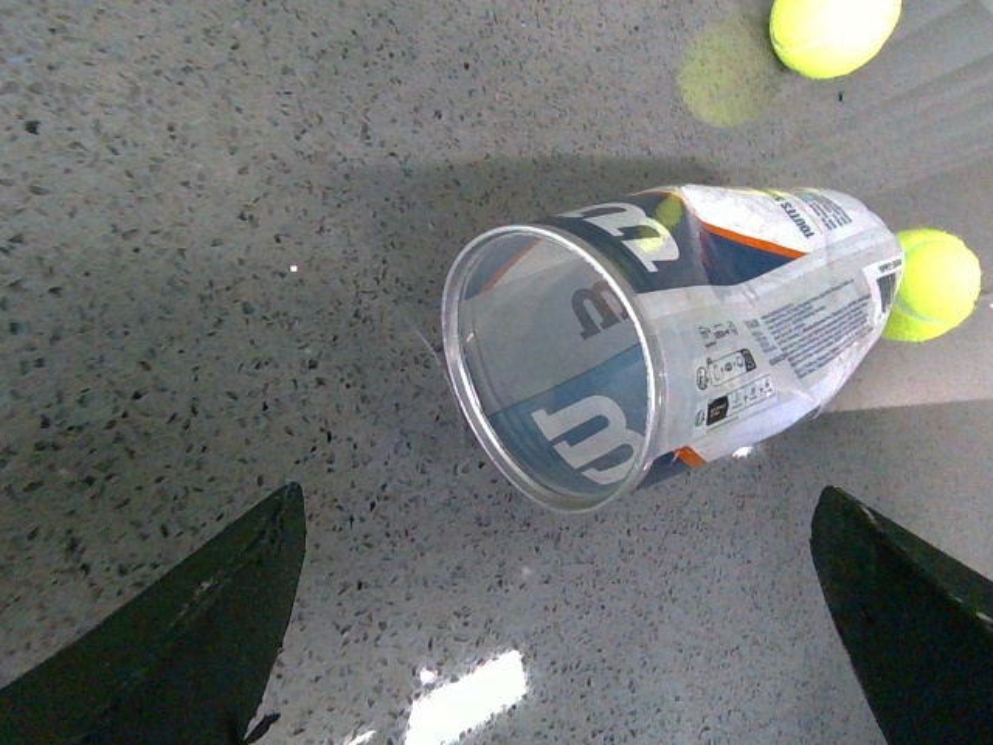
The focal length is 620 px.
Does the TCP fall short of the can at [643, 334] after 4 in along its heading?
no

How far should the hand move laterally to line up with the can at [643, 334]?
right 2.4 cm

